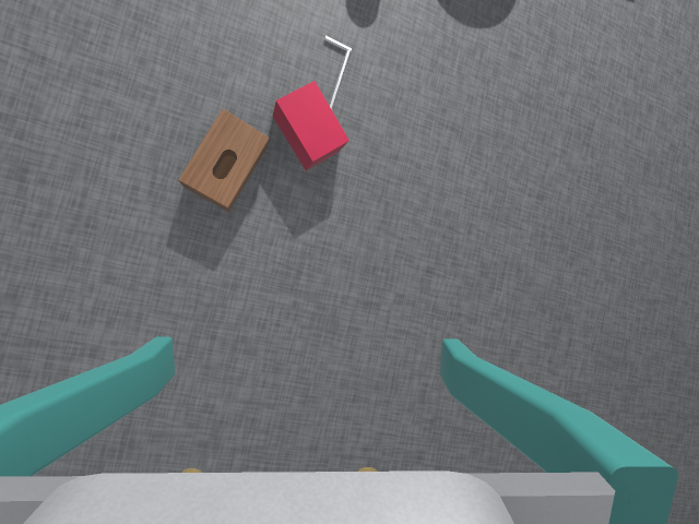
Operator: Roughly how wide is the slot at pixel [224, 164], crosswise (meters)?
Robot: 0.011 m
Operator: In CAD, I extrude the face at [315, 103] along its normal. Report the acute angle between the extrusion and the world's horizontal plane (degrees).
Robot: 90 degrees
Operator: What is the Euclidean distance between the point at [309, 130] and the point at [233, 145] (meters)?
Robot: 0.060 m
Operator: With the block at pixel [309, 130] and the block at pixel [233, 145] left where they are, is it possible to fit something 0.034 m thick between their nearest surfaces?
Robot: no
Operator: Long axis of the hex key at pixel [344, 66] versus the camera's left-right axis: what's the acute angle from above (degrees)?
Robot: 72 degrees
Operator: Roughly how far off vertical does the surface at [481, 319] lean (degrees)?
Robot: 90 degrees
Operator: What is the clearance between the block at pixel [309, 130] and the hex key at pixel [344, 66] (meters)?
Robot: 0.005 m
